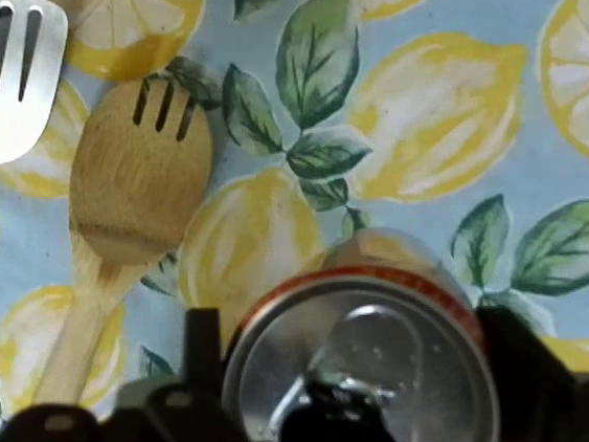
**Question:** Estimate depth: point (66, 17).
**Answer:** 33.6 centimeters

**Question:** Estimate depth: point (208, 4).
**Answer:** 35.1 centimeters

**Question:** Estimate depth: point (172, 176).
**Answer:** 35.9 centimeters

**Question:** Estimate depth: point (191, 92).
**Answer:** 35.8 centimeters

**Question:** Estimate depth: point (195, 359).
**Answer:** 13.7 centimeters

